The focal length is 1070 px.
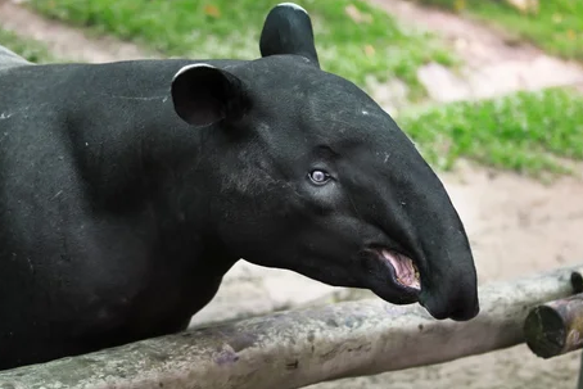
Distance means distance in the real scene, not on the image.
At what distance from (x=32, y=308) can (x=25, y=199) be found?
28 cm

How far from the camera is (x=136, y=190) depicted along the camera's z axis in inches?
107

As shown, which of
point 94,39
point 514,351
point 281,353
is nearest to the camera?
point 281,353

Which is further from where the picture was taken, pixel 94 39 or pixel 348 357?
pixel 94 39

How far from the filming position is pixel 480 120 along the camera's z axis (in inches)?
315

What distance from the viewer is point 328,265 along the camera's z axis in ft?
8.35

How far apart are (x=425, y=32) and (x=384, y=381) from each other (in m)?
5.32

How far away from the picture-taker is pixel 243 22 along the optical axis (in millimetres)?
8796

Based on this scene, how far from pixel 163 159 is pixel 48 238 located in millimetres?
356

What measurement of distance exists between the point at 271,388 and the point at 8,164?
0.99m

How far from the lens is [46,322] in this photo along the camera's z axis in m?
2.77

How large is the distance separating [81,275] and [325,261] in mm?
633

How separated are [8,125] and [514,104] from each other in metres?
6.12

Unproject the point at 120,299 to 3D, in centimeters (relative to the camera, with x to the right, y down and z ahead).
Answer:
(-44, 27, 275)

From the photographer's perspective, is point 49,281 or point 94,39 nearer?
point 49,281

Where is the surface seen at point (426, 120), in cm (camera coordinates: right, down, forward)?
(99, -54, 779)

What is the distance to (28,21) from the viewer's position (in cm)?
815

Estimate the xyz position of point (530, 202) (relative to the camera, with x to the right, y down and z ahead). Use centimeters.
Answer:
(159, 5, 707)

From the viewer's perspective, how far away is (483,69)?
9.34 meters

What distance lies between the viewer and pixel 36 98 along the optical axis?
2.89 meters

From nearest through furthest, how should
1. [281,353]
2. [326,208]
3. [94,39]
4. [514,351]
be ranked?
1. [326,208]
2. [281,353]
3. [514,351]
4. [94,39]

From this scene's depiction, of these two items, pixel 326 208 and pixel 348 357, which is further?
pixel 348 357

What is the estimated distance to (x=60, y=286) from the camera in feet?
8.92
